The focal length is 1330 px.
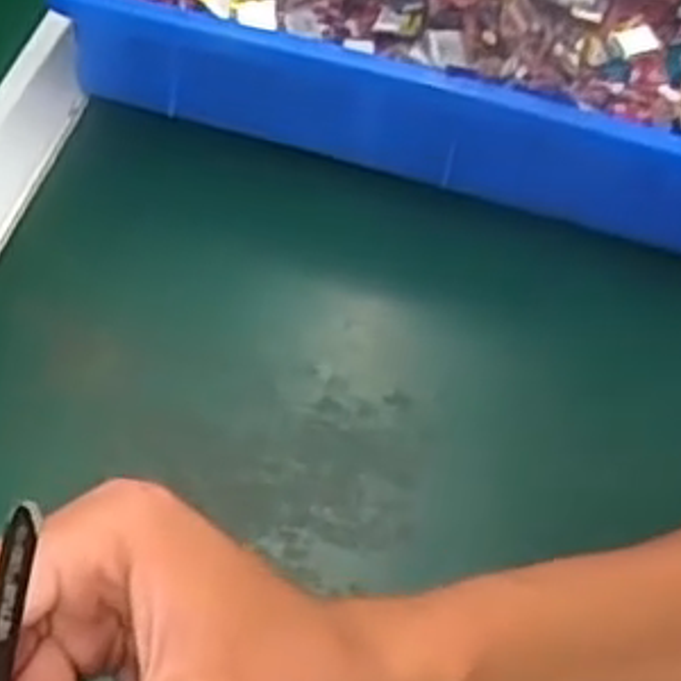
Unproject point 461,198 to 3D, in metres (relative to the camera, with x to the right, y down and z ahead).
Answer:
(0.052, -0.062, 0.591)

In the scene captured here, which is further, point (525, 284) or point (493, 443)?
point (525, 284)

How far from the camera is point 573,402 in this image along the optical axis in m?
0.52

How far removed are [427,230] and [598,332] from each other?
0.09 meters

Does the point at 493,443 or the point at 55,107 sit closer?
the point at 493,443

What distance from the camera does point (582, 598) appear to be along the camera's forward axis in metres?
0.39

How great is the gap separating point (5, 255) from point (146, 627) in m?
0.25

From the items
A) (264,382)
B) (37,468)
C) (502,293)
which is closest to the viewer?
(37,468)

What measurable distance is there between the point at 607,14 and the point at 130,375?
1.004ft

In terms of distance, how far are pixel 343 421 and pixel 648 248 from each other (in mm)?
167

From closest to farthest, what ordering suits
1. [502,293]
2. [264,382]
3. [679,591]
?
[679,591] < [264,382] < [502,293]

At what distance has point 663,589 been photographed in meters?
0.40

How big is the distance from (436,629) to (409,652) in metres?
0.01

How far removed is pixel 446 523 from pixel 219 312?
132 millimetres

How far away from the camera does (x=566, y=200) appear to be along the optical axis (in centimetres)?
58.0

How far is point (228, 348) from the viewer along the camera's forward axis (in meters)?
0.52

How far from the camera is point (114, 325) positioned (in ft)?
1.71

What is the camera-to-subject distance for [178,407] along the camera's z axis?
1.631ft

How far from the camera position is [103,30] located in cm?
56.6

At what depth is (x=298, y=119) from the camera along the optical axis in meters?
0.57

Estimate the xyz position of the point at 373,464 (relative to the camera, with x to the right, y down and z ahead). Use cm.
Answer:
(1.1, 4.5, 49.0)

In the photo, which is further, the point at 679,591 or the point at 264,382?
the point at 264,382

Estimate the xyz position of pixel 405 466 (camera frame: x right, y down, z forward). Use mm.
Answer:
(23, 46, 490)
